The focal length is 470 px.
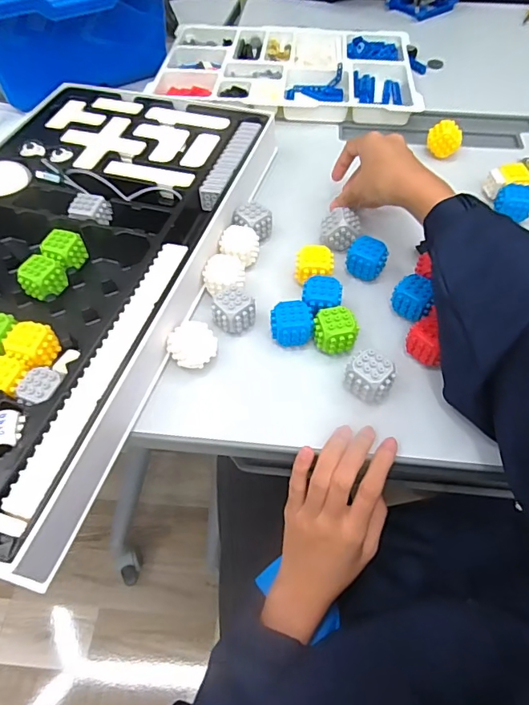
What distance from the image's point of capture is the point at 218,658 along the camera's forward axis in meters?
0.381

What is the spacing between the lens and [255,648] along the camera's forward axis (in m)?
0.373

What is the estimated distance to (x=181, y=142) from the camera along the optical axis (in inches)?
21.83

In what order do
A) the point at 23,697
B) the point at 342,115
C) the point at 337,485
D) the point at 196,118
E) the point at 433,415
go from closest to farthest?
1. the point at 337,485
2. the point at 433,415
3. the point at 196,118
4. the point at 342,115
5. the point at 23,697

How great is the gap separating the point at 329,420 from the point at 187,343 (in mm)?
145

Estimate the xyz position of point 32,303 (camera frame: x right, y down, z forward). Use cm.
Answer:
(-22.9, -4.9, 46.3)

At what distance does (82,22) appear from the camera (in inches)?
28.98

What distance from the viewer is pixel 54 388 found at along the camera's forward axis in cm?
36.6

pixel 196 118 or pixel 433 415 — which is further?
pixel 196 118

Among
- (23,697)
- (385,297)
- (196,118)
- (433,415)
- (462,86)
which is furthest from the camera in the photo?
(462,86)

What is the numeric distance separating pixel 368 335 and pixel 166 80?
0.524 meters

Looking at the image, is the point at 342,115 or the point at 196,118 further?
the point at 342,115

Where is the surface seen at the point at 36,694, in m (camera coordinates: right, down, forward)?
(-0.380, 0.571, 0.782)

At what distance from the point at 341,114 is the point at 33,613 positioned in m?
0.988

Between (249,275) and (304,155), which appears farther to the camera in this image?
(304,155)

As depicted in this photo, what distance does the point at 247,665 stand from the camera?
363 millimetres

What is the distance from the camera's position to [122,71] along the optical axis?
0.749 meters

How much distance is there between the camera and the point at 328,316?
0.418 m

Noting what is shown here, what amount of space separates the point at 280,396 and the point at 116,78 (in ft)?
2.023

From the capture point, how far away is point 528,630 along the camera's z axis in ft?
1.239

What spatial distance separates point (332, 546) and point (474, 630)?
14.8 cm

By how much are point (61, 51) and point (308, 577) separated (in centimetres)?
78.6

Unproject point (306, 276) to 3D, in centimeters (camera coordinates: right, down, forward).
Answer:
(4.1, -7.4, 45.9)
